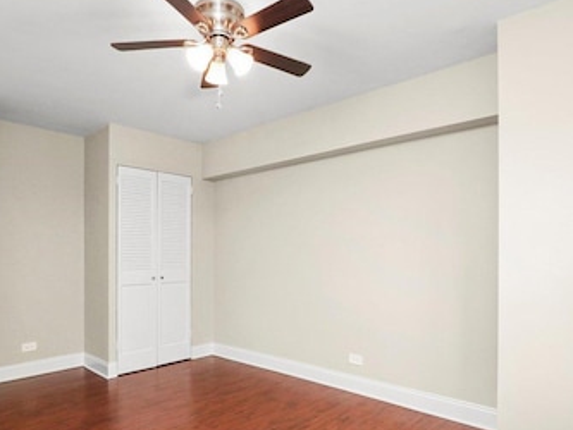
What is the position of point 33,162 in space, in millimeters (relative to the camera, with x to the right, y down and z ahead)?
(-2785, -549, 4678)

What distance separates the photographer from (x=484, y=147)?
3317 mm

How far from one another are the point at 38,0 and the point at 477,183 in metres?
3.16

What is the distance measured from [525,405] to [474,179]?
172 centimetres

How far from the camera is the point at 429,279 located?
3532 mm

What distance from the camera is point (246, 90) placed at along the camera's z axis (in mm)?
3729

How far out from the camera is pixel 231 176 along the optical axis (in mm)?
5339

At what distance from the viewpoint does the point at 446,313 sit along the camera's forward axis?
134 inches

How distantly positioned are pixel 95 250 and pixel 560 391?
4542 millimetres

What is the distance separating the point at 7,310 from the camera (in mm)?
4330

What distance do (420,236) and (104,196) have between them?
3.37 meters

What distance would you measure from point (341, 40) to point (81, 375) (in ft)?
13.8

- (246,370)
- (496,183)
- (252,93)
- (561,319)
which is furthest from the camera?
(246,370)

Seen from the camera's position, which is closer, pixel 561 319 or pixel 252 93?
pixel 561 319

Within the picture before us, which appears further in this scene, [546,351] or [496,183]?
[496,183]

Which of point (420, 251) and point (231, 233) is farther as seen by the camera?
point (231, 233)

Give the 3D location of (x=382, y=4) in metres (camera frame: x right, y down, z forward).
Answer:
(0.55, -1.17, 2.50)

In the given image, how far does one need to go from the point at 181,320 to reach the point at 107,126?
7.88 ft

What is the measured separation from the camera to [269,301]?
15.8 ft

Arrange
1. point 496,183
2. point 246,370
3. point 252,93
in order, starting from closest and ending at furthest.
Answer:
point 496,183 → point 252,93 → point 246,370

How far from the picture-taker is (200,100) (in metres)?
3.98

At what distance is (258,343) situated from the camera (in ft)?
16.0

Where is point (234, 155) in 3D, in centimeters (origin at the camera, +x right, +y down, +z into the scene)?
(-61, -67, 502)
